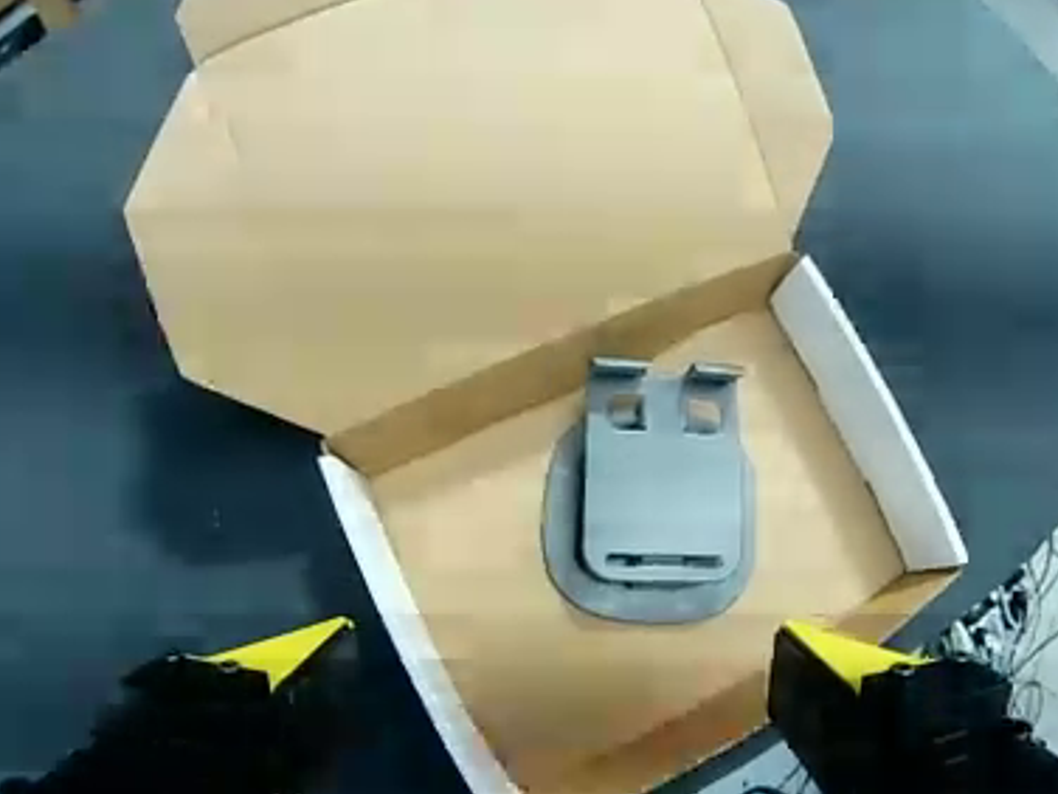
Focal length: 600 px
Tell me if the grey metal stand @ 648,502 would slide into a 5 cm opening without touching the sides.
no

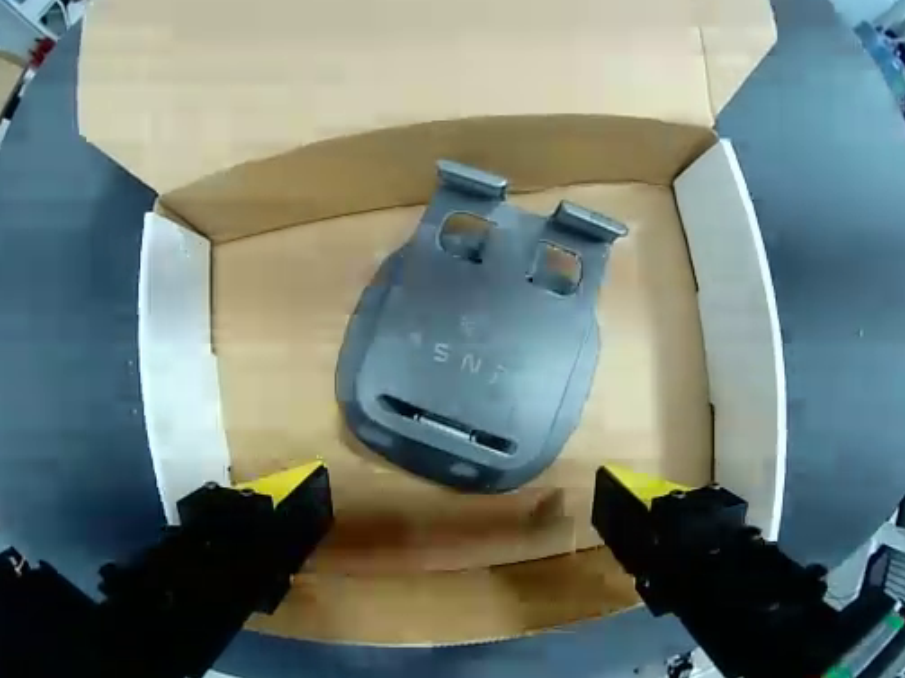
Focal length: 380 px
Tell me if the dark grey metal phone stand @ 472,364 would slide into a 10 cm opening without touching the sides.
yes

